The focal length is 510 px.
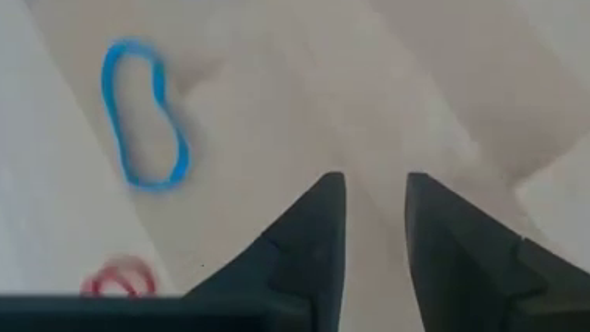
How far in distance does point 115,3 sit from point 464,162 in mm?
182

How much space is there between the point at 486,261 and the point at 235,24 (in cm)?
18.7

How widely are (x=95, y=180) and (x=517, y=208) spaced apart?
18.7 cm

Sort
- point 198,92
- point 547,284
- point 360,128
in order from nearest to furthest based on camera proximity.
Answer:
point 547,284 < point 360,128 < point 198,92

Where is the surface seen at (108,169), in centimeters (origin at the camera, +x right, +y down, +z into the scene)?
(-8.7, 0.1, 24.4)

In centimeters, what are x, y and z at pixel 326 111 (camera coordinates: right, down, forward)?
(1.4, -2.3, 21.5)

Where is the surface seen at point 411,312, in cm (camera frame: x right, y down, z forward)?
(4.6, 5.7, 20.0)

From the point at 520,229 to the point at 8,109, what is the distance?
24.8 centimetres

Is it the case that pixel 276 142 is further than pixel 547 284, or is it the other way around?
pixel 276 142

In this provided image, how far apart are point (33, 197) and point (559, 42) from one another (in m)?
0.248

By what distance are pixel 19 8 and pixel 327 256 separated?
26.0 cm

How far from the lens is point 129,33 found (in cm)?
24.5

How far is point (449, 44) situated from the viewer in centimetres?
20.1

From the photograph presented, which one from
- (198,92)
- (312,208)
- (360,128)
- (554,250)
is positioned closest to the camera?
(312,208)

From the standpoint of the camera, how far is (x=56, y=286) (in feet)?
0.814

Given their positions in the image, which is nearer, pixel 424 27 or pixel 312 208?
pixel 312 208

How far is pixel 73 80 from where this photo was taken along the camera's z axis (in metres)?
0.253

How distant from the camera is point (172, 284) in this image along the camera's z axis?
23.1 cm

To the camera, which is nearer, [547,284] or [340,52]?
[547,284]

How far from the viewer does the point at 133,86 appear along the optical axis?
243 mm

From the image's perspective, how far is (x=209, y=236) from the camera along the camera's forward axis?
22.7cm

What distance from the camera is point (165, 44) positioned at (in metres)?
0.239

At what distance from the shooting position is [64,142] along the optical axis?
252 millimetres
